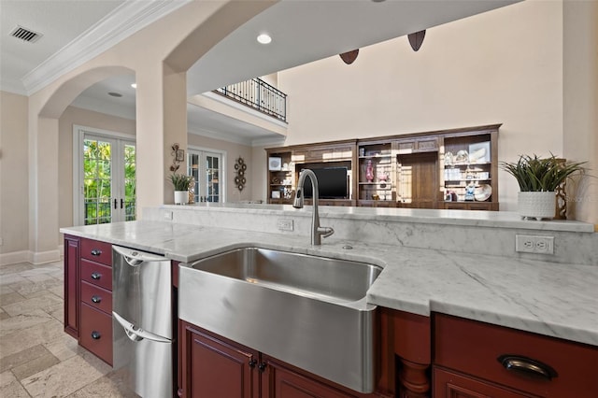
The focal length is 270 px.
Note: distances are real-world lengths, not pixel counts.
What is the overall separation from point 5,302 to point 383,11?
15.6 feet

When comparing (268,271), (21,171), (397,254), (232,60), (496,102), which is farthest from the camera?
(496,102)

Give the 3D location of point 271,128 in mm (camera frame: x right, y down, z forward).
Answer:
(-701, -1795, 6820)

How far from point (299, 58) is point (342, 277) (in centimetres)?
289

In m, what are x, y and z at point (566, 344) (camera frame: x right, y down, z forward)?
(0.63, 0.34, 0.63)

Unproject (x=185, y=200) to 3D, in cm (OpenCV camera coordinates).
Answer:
(-107, 1, 253)

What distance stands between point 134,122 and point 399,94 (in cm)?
569

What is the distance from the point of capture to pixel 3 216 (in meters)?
4.11

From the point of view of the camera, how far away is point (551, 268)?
1.04 m

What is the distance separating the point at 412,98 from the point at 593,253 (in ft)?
18.1

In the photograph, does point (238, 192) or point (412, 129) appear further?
point (238, 192)

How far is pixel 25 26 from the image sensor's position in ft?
9.29

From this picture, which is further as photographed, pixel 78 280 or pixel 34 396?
pixel 78 280

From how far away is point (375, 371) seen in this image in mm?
788

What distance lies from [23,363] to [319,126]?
21.1 ft

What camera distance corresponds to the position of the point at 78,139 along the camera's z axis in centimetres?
470

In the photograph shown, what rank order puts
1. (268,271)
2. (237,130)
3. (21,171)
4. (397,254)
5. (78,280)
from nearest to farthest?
(397,254) < (268,271) < (78,280) < (21,171) < (237,130)

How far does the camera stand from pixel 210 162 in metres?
7.04

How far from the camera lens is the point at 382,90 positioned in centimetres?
621

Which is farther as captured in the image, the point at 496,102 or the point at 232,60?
the point at 496,102

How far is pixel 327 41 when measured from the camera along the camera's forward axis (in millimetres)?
2895

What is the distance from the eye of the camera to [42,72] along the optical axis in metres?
3.82

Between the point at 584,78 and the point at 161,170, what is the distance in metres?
2.91
